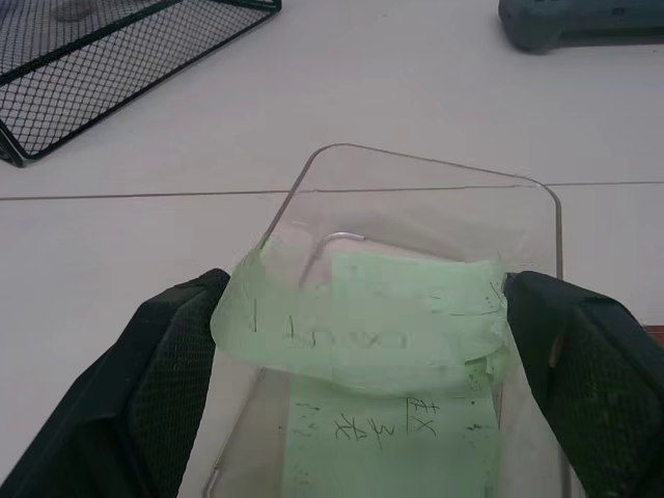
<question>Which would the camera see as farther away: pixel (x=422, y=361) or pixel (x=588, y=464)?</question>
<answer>pixel (x=422, y=361)</answer>
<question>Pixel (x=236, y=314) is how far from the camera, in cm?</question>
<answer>9.9</answer>
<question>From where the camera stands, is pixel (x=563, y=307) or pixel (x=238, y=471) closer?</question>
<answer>pixel (x=563, y=307)</answer>
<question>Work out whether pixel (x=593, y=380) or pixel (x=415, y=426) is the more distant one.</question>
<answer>pixel (x=415, y=426)</answer>
